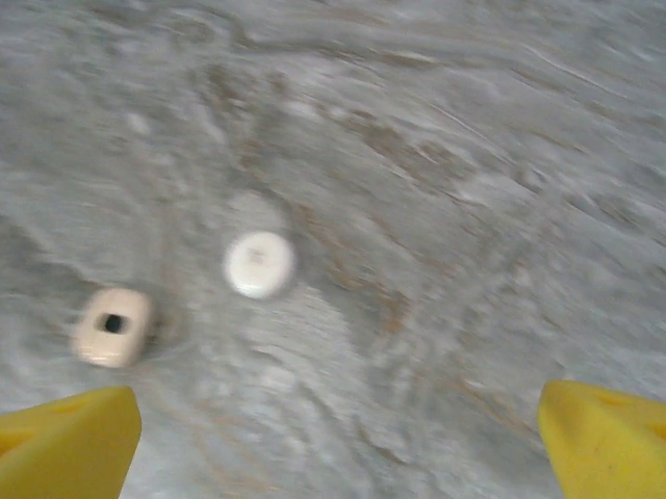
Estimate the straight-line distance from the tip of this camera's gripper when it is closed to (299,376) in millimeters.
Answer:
180

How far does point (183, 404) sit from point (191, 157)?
8.01 inches

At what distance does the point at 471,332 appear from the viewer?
26.5 centimetres

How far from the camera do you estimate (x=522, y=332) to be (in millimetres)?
262

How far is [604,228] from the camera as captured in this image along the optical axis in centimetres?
28.5

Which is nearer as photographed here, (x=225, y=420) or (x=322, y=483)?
(x=322, y=483)

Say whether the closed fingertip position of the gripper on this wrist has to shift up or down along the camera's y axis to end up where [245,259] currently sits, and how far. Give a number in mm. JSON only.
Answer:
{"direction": "up", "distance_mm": 29}

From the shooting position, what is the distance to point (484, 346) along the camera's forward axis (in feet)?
0.855

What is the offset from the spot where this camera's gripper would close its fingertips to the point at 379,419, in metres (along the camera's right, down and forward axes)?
(0.027, 0.069, 0.156)

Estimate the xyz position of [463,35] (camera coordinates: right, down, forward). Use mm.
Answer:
(121, -201, 378)

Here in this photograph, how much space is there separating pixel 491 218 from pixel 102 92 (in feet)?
1.260

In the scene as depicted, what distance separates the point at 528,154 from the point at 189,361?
0.296 m

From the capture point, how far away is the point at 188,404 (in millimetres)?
265

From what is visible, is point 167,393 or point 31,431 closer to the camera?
point 31,431

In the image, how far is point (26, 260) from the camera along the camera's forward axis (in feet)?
1.070

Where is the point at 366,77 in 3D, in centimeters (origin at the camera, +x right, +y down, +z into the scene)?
(2.9, -15.7, 36.9)

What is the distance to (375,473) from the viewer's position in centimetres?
23.8

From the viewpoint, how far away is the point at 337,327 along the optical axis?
0.906 feet

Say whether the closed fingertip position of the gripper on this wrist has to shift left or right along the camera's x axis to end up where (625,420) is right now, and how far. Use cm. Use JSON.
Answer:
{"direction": "right", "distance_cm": 4.9}

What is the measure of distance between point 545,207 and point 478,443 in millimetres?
172

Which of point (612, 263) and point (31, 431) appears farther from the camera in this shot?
point (612, 263)

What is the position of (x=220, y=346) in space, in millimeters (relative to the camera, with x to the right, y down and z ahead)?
(-79, 67, 279)

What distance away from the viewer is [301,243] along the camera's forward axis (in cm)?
30.6

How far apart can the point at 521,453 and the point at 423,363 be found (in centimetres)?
7.4

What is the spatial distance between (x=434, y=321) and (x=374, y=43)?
273 millimetres

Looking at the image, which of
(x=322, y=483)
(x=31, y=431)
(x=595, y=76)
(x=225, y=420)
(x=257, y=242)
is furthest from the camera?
(x=595, y=76)

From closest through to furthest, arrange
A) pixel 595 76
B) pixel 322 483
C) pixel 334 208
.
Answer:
1. pixel 322 483
2. pixel 334 208
3. pixel 595 76
